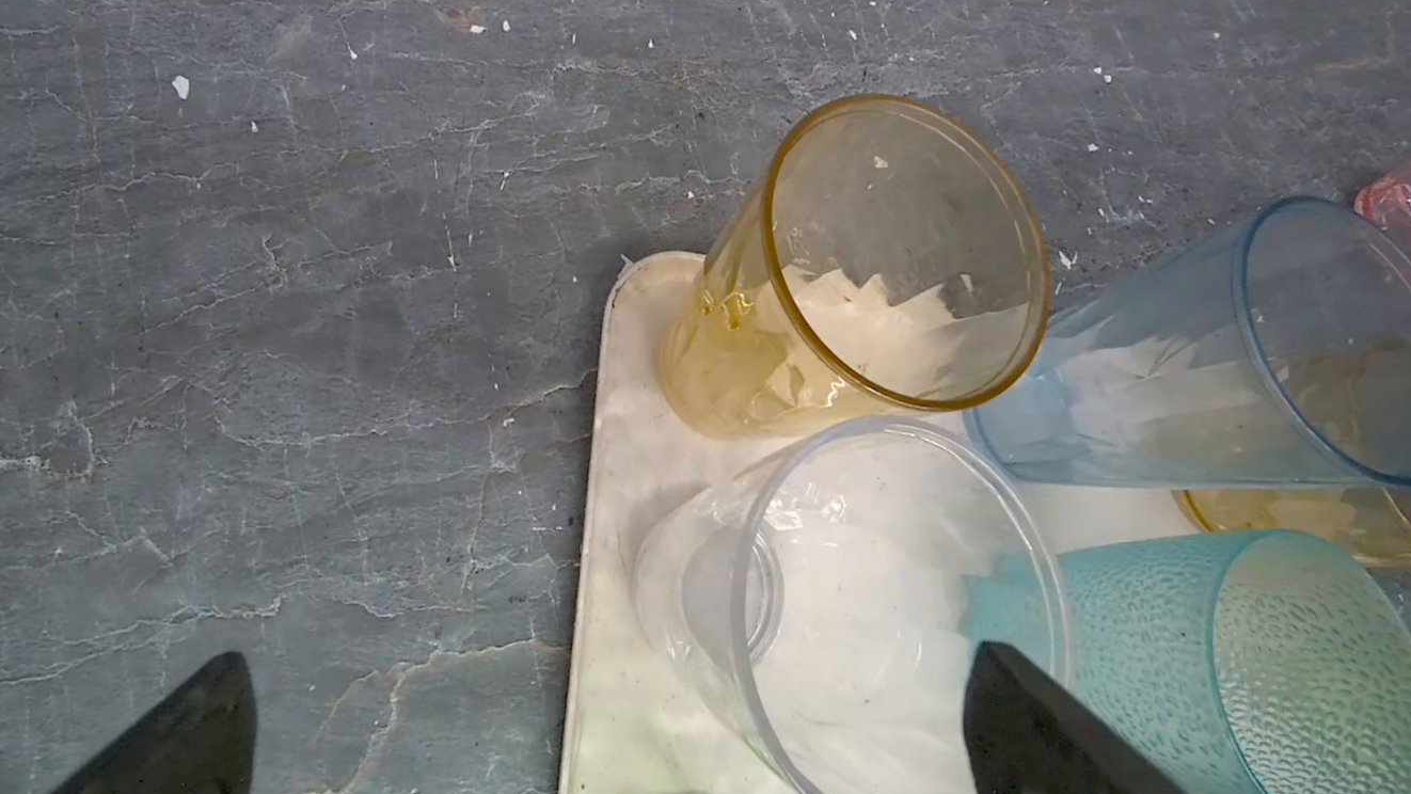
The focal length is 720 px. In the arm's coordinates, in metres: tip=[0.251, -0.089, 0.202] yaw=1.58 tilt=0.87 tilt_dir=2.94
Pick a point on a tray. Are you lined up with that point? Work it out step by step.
Tray: pixel (653, 760)
Where the gripper would land if lowered straight down: (494, 634)
Error right in the picture ≈ 0.060 m
Error up in the picture ≈ -0.042 m
Picture right, in the arm's axes = (cos(yaw), sin(yaw)) = (cos(1.58), sin(1.58)) = (-0.009, 1.000)
Picture up, in the arm's axes = (-sin(yaw), cos(yaw)) = (-1.000, -0.009)
Move = error right × picture right + error up × picture up = 0.060 × (-0.009, 1.000) + (-0.042) × (-1.000, -0.009) = (0.041, 0.060) m
New position = tip + move = (0.251, -0.089) + (0.041, 0.060) = (0.292, -0.029) m
Distance to move = √(0.041² + 0.060²) = 0.073 m
Lined up (within 0.02 m)? 0.073 ≥ 0.02, so no
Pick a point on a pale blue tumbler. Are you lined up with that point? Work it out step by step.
Pale blue tumbler: pixel (1266, 364)
Where the gripper would land if lowered straight down: (494, 634)
Error right in the picture ≈ 0.202 m
Error up in the picture ≈ 0.068 m
Picture right, in the arm's axes = (cos(yaw), sin(yaw)) = (cos(1.58), sin(1.58)) = (-0.009, 1.000)
Picture up, in the arm's axes = (-sin(yaw), cos(yaw)) = (-1.000, -0.009)
Move = error right × picture right + error up × picture up = 0.202 × (-0.009, 1.000) + 0.068 × (-1.000, -0.009) = (-0.070, 0.201) m
New position = tip + move = (0.251, -0.089) + (-0.070, 0.201) = (0.181, 0.112) m
Distance to move = √((-0.070)² + 0.201²) = 0.213 m
Lined up (within 0.02 m)? 0.213 ≥ 0.02, so no
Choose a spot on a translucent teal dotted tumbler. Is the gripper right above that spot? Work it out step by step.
Translucent teal dotted tumbler: pixel (1251, 666)
Where the gripper would land if lowered straight down: (494, 634)
Error right in the picture ≈ 0.202 m
Error up in the picture ≈ -0.007 m
Picture right, in the arm's axes = (cos(yaw), sin(yaw)) = (cos(1.58), sin(1.58)) = (-0.009, 1.000)
Picture up, in the arm's axes = (-sin(yaw), cos(yaw)) = (-1.000, -0.009)
Move = error right × picture right + error up × picture up = 0.202 × (-0.009, 1.000) + (-0.007) × (-1.000, -0.009) = (0.005, 0.202) m
New position = tip + move = (0.251, -0.089) + (0.005, 0.202) = (0.256, 0.113) m
Distance to move = √(0.005² + 0.202²) = 0.202 m
Lined up (within 0.02 m)? 0.202 ≥ 0.02, so no
